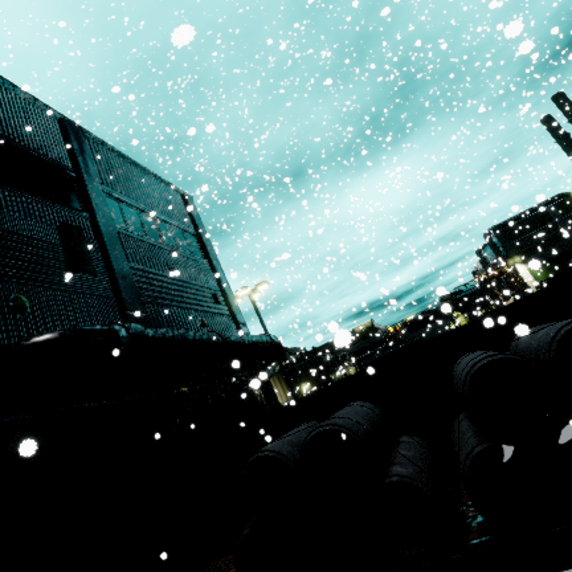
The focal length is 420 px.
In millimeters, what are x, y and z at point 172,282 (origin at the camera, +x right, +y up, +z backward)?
(-4361, 138, -15701)

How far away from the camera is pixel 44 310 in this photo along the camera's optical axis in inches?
360

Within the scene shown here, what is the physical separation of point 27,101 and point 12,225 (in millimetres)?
5629

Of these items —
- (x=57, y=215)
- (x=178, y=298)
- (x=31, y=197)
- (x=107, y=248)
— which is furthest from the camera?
(x=178, y=298)

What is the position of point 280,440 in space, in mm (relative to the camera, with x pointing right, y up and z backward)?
(-122, -2142, -6047)

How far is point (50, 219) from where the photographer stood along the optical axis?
10833mm

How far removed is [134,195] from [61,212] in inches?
201

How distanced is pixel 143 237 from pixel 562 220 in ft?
236

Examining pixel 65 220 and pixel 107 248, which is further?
pixel 107 248

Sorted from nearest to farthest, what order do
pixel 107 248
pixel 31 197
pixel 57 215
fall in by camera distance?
pixel 31 197, pixel 57 215, pixel 107 248

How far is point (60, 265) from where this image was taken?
10.3m

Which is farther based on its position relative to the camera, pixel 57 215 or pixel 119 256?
pixel 119 256

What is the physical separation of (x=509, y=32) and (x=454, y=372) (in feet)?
14.4

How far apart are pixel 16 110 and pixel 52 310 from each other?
683cm

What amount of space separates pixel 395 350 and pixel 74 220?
1323 cm

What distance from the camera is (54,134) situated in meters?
13.0

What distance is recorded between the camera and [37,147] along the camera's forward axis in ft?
38.7

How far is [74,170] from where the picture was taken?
13028mm

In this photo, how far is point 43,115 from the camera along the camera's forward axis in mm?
12855

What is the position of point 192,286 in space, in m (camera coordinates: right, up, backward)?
(-3.92, -0.01, -17.17)

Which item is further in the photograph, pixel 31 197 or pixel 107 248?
pixel 107 248

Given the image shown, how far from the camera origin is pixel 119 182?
1565 centimetres

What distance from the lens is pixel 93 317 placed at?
10.6 metres
